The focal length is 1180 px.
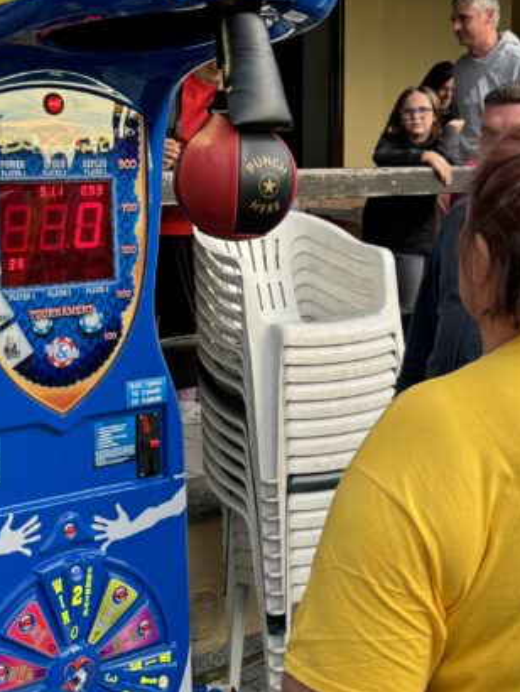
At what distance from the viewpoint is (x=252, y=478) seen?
2.81 metres

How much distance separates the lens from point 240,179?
1.81 meters

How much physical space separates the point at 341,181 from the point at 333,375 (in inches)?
36.1

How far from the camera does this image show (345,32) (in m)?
6.97

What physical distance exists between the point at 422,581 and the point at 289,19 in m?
1.06

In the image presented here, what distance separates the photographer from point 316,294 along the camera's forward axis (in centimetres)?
321

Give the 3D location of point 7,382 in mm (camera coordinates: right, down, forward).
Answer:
(-476, 66, 2249)

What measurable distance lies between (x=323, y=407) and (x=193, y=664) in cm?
93

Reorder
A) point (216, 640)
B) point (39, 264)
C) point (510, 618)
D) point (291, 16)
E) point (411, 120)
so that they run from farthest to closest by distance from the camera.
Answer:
1. point (411, 120)
2. point (216, 640)
3. point (39, 264)
4. point (291, 16)
5. point (510, 618)

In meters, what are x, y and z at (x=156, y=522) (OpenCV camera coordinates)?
(-0.21, 0.36, 2.48)

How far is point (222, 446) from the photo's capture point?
117 inches

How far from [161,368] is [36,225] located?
1.40 ft

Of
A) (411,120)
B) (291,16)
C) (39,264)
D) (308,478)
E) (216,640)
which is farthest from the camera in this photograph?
(411,120)

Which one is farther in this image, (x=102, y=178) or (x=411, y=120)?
(x=411, y=120)

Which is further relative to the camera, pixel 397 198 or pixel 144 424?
pixel 397 198

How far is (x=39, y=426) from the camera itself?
2.30 metres

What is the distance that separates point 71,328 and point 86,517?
38 centimetres

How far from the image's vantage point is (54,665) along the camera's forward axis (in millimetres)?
2341

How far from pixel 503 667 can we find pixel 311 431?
1730mm

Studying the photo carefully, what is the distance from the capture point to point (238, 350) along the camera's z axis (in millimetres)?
2806

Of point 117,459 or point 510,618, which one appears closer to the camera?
point 510,618

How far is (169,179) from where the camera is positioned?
331 cm

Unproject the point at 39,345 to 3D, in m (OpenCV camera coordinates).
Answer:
(-0.42, 0.00, 2.28)
